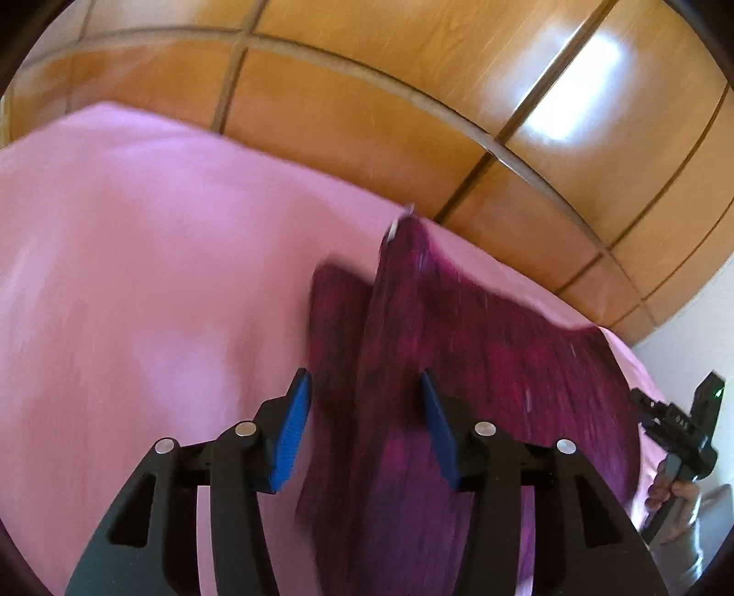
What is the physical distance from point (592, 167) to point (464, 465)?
549 millimetres

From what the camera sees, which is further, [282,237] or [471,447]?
[282,237]

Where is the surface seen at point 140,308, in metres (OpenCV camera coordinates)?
(-0.147, 0.002, 0.139)

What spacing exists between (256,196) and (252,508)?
0.903 feet

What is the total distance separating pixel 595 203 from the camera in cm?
39.8

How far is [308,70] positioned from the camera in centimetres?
26.9

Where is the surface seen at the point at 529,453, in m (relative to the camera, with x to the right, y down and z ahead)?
(0.048, 0.044, 0.066)

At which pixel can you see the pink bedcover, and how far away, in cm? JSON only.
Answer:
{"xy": [137, 284], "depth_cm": 14.6}

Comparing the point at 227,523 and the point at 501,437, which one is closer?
the point at 227,523

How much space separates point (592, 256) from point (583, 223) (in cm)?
11.8

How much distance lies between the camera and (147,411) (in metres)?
0.111

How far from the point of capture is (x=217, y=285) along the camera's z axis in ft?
0.590

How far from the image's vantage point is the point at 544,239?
480 mm

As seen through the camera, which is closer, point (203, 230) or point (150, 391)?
point (150, 391)

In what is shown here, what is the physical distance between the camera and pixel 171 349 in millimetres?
138

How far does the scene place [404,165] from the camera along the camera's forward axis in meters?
0.385

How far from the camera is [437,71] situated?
0.888 ft

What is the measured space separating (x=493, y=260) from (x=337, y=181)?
0.287 metres

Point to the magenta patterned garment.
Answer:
(482,366)
